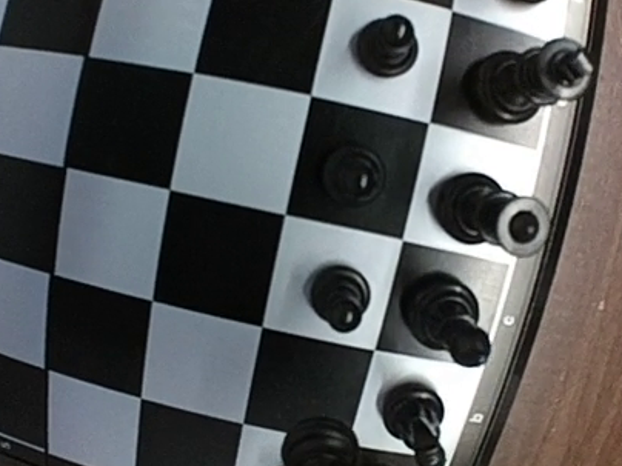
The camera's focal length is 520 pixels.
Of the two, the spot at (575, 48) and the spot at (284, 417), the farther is the spot at (284, 417).
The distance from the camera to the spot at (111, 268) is 13.8 cm.
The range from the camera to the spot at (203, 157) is 13.2 cm.
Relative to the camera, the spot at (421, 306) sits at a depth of 13.1 cm.
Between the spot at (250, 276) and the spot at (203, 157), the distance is 3.4 cm.
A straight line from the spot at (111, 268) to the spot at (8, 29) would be 7.8 cm long.
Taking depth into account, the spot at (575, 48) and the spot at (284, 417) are 12.1 cm apart.
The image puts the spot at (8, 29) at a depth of 12.8 cm.
